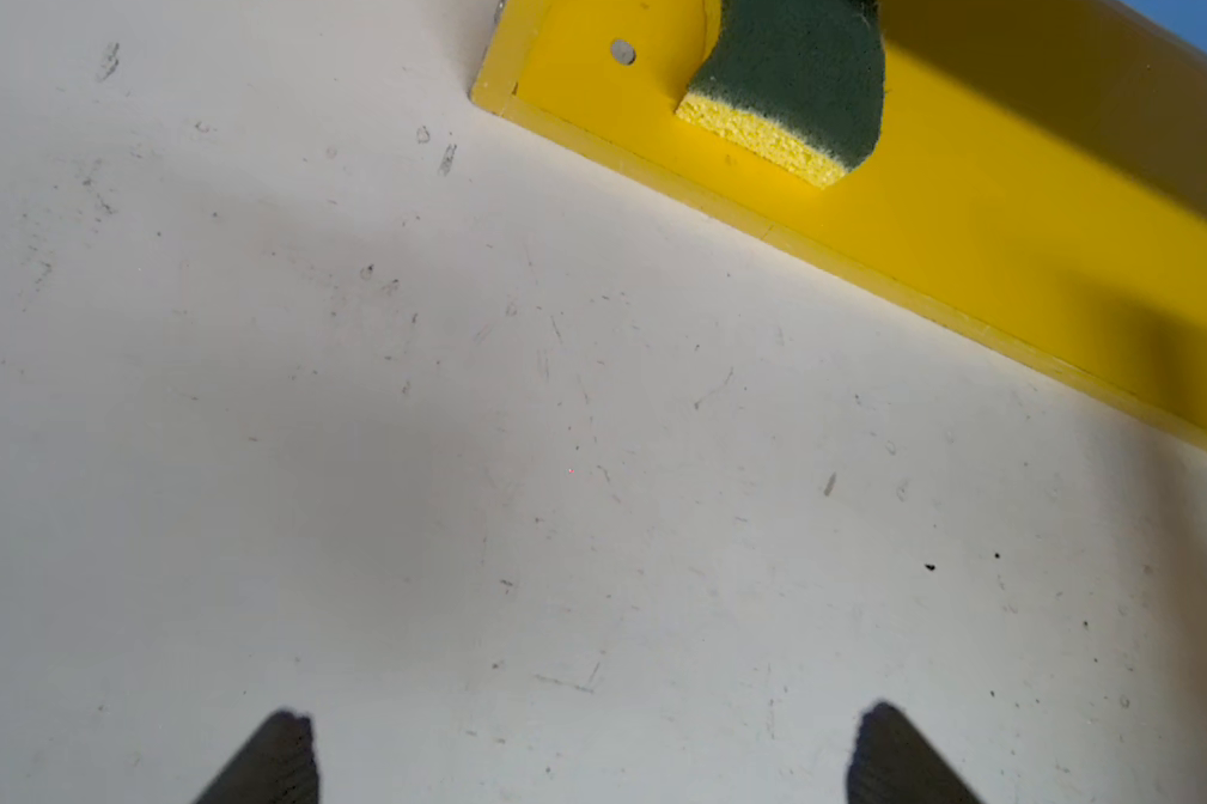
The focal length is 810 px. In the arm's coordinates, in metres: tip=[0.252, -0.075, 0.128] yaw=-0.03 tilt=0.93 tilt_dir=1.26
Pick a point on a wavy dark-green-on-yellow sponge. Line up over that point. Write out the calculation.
Wavy dark-green-on-yellow sponge: pixel (787, 91)
Going straight down, the gripper lands at: (396, 708)
Error right in the picture: about 0.108 m
Error up in the picture: about 0.171 m
Picture right, in the arm's axes = (cos(yaw), sin(yaw)) = (cos(-0.03), sin(-0.03)) = (1.000, -0.030)
Picture up, in the arm's axes = (-sin(yaw), cos(yaw)) = (0.030, 1.000)
Move = error right * picture right + error up * picture up = 0.108 * (1.000, -0.030) + 0.171 * (0.030, 1.000) = (0.113, 0.168) m
New position = tip + move = (0.252, -0.075) + (0.113, 0.168) = (0.365, 0.093) m
Distance to move = sqrt(0.113^2 + 0.168^2) = 0.202 m
Lined up to begin with (within 0.02 m)? 0.202 >= 0.02, so no
